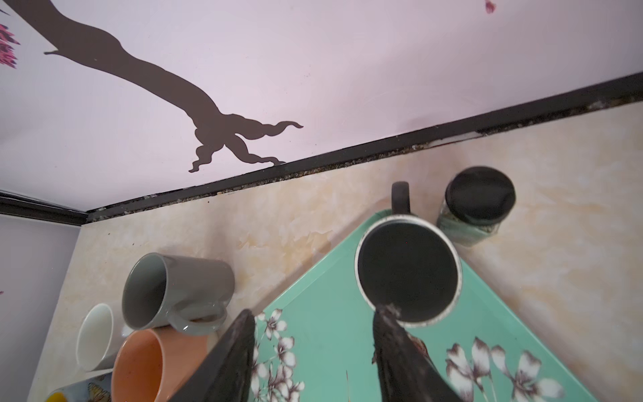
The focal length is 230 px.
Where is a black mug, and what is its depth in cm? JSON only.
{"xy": [409, 275], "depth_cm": 17.8}
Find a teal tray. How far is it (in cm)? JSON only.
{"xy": [487, 306], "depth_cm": 22.3}
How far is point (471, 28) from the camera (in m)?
0.22
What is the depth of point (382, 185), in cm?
30.8
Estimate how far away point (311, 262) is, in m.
0.32
